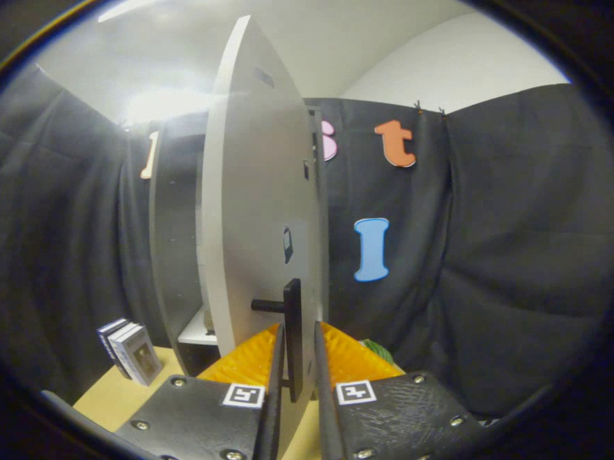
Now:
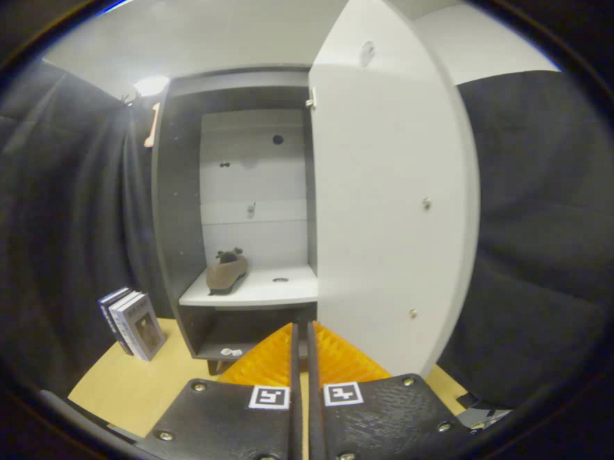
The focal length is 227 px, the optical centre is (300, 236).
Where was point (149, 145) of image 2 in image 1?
[146, 177]
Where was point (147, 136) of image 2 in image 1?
[144, 167]
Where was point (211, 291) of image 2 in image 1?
[209, 331]
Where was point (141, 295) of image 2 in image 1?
[138, 327]
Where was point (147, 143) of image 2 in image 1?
[144, 174]
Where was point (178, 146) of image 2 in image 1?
[175, 189]
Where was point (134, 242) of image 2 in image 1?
[130, 273]
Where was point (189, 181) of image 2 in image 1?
[186, 222]
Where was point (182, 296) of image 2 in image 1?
[181, 334]
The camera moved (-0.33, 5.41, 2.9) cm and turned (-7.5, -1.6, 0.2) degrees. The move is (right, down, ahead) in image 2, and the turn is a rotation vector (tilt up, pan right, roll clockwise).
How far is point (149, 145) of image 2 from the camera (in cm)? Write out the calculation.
Same point in image 1: (146, 177)
Lens distortion: too large to triangulate
Estimated depth ≈ 84.4 cm
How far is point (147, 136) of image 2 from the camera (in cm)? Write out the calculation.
Same point in image 1: (144, 167)
Lens distortion: too large to triangulate
Estimated depth ≈ 83.7 cm
